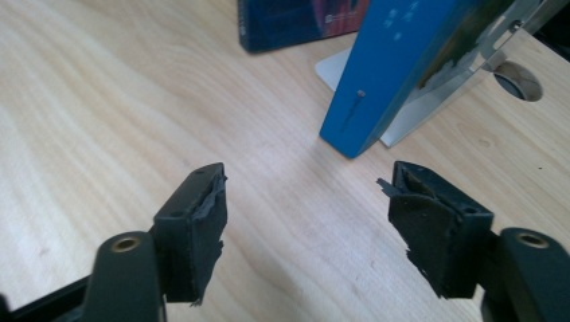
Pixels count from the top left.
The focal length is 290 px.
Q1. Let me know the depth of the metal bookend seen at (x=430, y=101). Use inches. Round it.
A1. About 9 inches.

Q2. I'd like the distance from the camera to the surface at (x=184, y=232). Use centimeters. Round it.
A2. The camera is 7 centimeters from the surface at (x=184, y=232).

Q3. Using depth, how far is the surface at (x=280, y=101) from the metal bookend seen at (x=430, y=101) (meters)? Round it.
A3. My estimate is 0.12 meters.

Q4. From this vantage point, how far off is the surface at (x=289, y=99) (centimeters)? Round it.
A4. 20 centimeters, roughly.

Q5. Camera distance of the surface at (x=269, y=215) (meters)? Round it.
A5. It's about 0.16 meters away.

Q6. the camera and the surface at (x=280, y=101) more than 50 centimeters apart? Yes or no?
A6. No.

